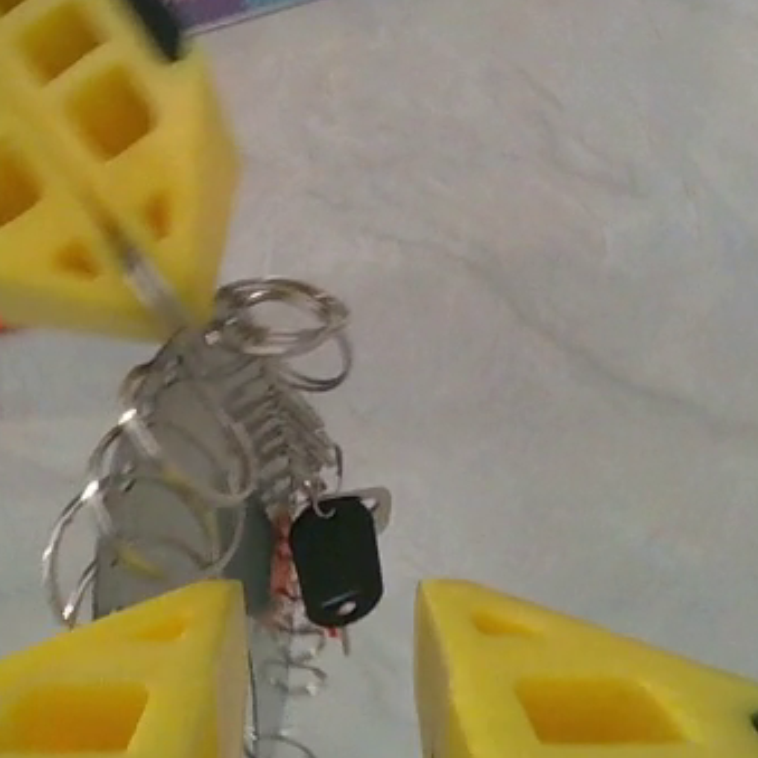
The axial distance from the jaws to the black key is 3.3 centimeters.
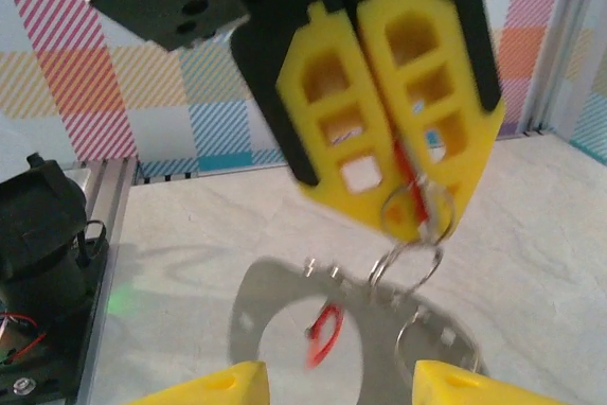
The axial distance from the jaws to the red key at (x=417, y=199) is 2.8 centimeters.
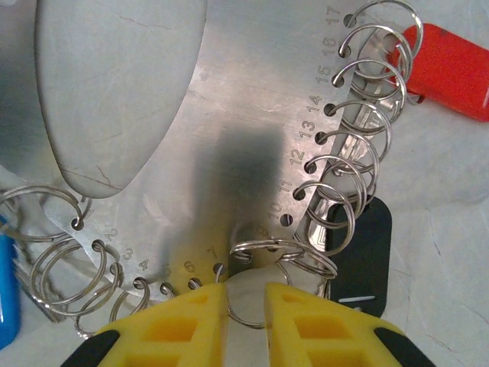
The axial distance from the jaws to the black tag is 1.5 centimeters.
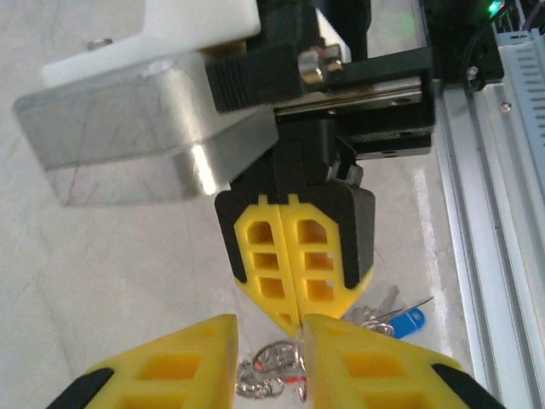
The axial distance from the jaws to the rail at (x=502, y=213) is 21.5 centimeters.
